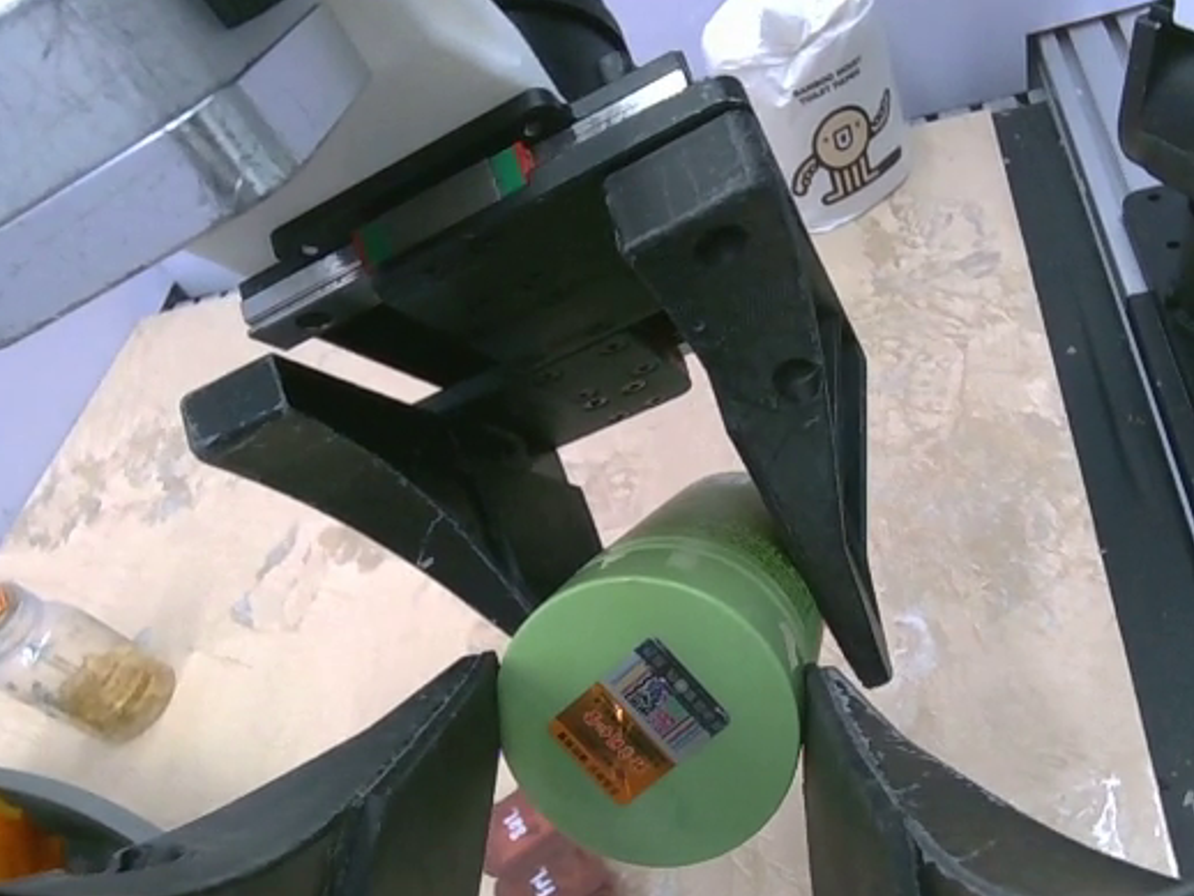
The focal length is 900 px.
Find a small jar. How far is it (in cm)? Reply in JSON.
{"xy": [49, 652], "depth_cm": 43.2}
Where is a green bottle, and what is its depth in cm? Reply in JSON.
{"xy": [653, 680], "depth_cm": 13.8}
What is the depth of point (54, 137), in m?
0.08
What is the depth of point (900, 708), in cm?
36.1
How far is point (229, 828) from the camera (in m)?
0.08
